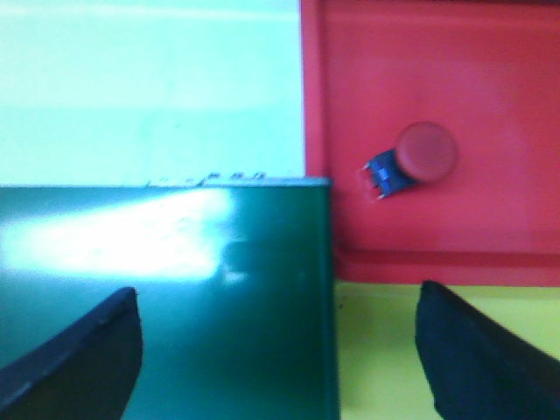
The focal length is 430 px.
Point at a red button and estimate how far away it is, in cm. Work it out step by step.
Pixel: (426, 148)
Opposite edges: (396, 152), (458, 152)
Size in pixels = 458 - 396 = 62 px
Real size ~ 3.6 cm
Depth = focal length * real size / size in pixels = 430 * 3.6 / 62 = 25.0 cm
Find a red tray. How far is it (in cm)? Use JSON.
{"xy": [469, 67], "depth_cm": 35.3}
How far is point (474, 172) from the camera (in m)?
0.339
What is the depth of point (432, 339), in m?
0.105
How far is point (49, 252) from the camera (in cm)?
25.0
